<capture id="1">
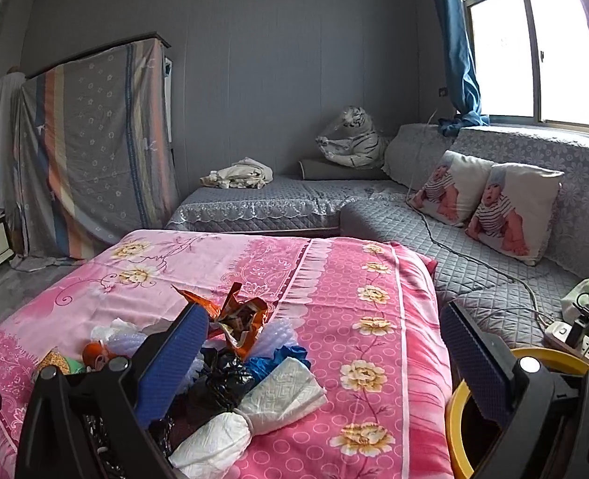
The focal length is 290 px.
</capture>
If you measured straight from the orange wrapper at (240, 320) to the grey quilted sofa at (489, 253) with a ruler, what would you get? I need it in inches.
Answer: 36.3 inches
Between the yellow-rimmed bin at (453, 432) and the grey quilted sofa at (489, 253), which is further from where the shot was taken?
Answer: The grey quilted sofa
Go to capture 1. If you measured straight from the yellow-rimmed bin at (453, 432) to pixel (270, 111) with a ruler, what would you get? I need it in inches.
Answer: 96.9 inches
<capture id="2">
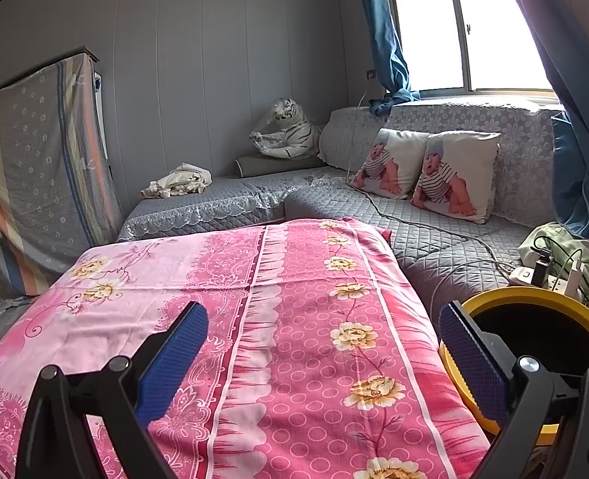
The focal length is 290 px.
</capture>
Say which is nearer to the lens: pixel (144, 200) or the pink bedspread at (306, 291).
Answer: The pink bedspread at (306, 291)
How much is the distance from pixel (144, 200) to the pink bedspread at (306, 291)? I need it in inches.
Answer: 69.9 inches
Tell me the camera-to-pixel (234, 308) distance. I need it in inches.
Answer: 15.3 inches
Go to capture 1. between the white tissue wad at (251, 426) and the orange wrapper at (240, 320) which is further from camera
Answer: The orange wrapper
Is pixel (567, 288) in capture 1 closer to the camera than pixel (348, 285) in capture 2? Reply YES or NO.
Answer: NO
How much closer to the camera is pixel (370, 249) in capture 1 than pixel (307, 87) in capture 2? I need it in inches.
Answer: 71.2 inches
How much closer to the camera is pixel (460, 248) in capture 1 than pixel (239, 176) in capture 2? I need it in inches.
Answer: 52.9 inches
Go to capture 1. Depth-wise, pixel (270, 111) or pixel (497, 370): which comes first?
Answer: Pixel (497, 370)
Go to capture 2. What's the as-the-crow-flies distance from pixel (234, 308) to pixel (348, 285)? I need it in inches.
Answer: 6.3 inches
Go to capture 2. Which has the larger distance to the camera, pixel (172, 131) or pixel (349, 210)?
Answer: Pixel (172, 131)
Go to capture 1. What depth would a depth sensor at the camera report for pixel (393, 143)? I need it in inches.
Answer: 86.4 inches
